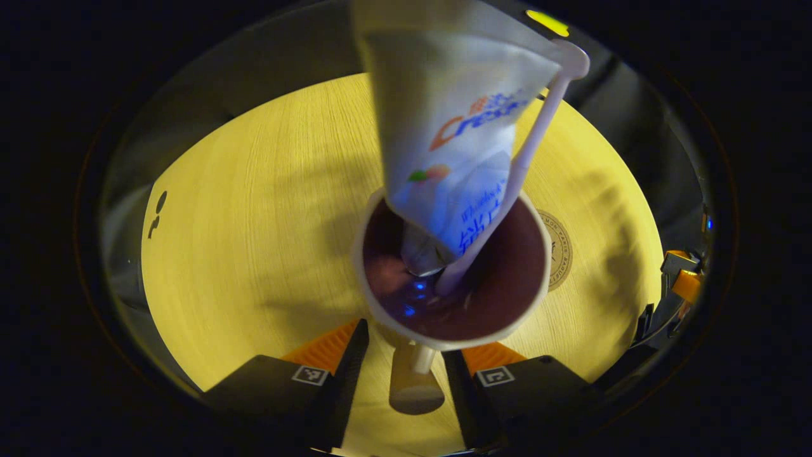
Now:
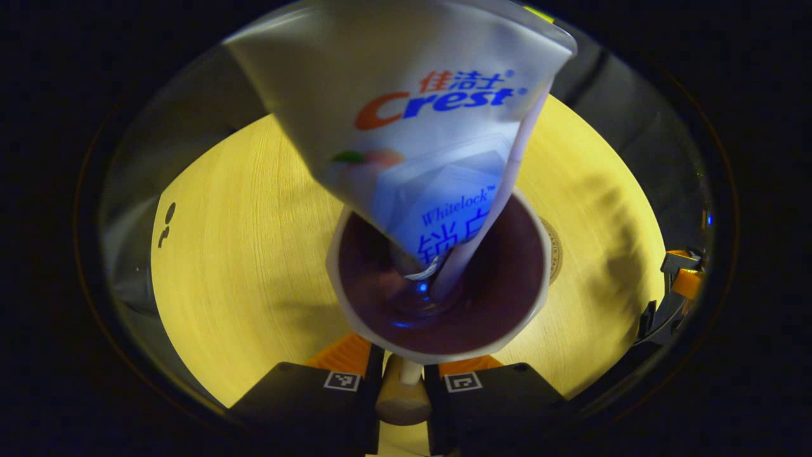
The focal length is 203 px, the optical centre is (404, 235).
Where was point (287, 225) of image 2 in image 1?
[283, 213]
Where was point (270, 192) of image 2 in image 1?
[266, 179]
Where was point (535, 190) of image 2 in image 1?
[546, 188]
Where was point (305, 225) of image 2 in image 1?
[303, 213]
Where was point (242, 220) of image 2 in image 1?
[234, 209]
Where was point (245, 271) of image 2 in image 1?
[236, 264]
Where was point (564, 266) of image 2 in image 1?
[572, 265]
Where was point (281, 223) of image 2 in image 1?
[277, 212]
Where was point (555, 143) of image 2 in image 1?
[562, 141]
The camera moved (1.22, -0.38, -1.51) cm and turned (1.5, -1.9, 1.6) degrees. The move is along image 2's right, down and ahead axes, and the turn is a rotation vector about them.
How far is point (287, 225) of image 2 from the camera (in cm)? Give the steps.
Match in image 1: (283, 213)
Lens distortion: too large to triangulate
Estimated depth: about 19.8 cm
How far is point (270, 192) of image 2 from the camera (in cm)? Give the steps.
Match in image 1: (266, 179)
Lens distortion: too large to triangulate
Estimated depth: about 21.1 cm
